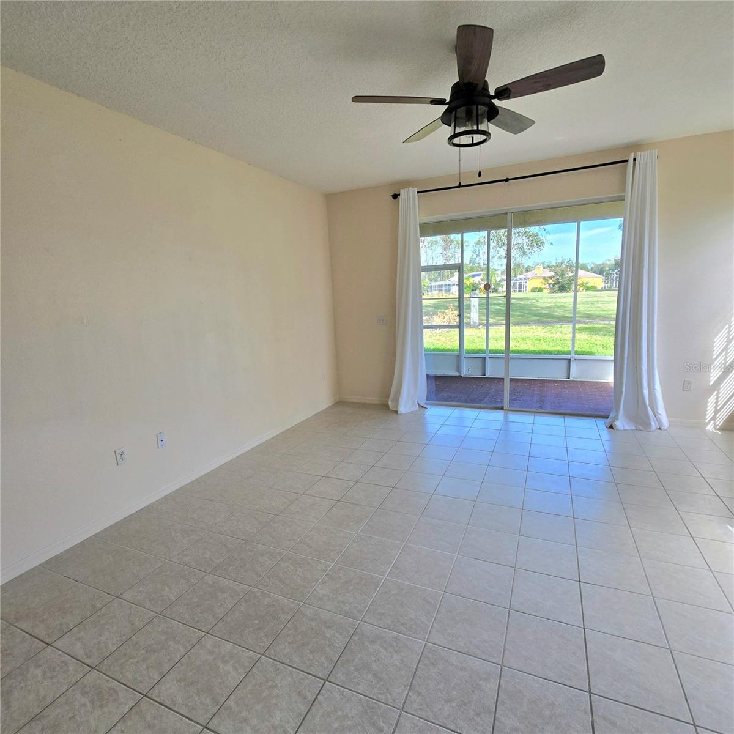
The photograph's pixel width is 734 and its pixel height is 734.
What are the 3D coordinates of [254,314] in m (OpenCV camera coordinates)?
(-1.14, -0.53, 3.87)

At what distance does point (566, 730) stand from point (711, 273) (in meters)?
4.09

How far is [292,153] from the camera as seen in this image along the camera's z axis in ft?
11.4

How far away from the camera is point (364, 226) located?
16.3 feet

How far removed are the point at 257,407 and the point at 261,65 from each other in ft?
9.25

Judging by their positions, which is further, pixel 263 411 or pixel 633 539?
pixel 263 411

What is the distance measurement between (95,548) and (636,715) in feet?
9.09

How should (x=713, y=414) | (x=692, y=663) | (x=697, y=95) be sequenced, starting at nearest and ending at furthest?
(x=692, y=663) < (x=697, y=95) < (x=713, y=414)

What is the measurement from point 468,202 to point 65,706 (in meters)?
4.96

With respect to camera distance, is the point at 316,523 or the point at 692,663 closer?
the point at 692,663

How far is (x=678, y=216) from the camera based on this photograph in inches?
145

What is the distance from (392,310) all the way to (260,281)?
1.80 m

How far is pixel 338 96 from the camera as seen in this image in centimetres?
252

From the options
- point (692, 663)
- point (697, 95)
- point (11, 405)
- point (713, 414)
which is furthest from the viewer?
point (713, 414)

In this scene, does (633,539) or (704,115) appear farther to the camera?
(704,115)

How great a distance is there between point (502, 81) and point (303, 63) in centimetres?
125

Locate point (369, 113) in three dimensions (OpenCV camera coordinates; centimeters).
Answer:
(2, -182, 275)

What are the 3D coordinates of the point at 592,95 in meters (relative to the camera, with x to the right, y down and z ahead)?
(1.54, -1.86, 2.63)

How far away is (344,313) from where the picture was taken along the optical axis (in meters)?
5.29

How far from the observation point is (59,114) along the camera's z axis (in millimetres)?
2273

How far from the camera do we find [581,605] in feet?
5.78

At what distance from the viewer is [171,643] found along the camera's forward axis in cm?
166

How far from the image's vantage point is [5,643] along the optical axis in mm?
1688
